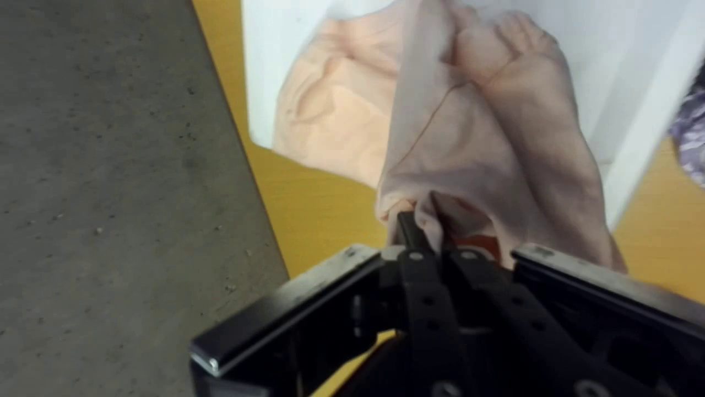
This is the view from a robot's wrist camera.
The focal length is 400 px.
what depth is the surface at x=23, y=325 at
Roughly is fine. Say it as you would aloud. three hundred ninety-seven millimetres
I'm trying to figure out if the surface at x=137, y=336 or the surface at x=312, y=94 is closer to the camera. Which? the surface at x=312, y=94
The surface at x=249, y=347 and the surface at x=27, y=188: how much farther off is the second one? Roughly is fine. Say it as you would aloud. three hundred fifteen millimetres
